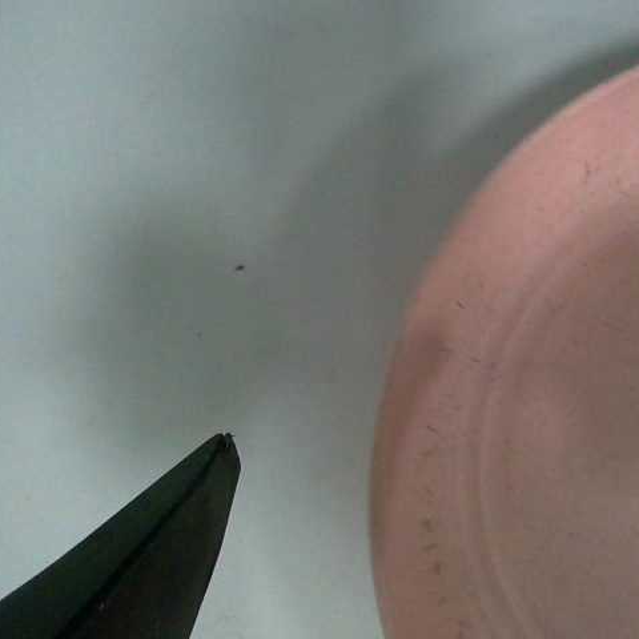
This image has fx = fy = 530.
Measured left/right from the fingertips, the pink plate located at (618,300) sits 5.1 centimeters right.
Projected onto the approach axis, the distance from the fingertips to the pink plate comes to 4.9 centimeters.
